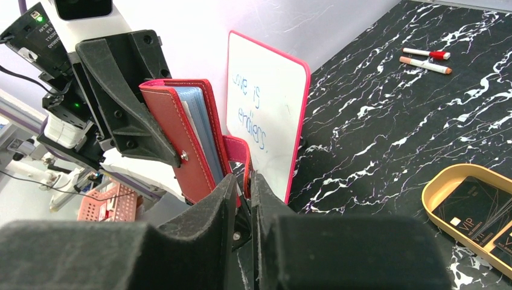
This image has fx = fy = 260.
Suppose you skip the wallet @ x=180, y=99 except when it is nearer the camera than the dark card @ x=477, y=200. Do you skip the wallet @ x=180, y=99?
no
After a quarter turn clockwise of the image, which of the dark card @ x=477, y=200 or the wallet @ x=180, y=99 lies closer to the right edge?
the wallet
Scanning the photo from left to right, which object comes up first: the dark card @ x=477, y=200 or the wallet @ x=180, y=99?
the wallet
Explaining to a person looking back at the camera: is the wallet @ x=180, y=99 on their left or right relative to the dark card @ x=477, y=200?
right
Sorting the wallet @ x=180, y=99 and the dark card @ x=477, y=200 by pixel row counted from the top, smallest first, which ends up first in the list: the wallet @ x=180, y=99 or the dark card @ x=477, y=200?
the wallet
